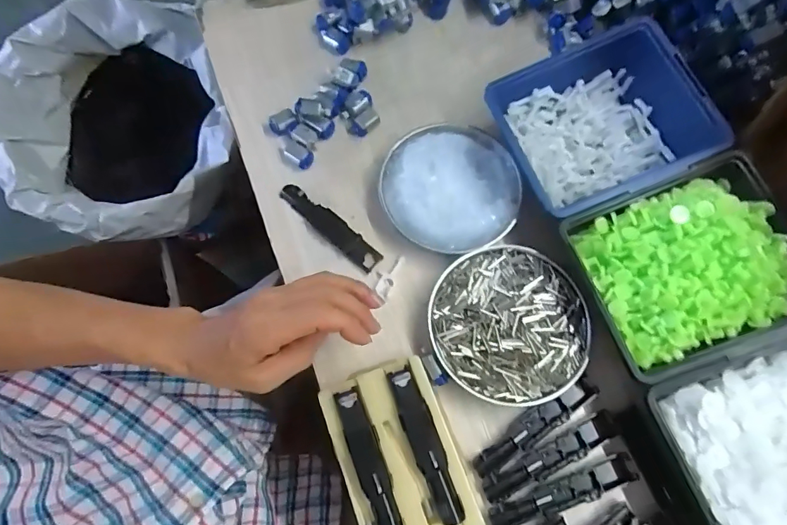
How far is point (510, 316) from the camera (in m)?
0.38
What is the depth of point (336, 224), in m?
0.43
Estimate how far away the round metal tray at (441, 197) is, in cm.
42.9
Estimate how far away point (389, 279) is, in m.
0.41
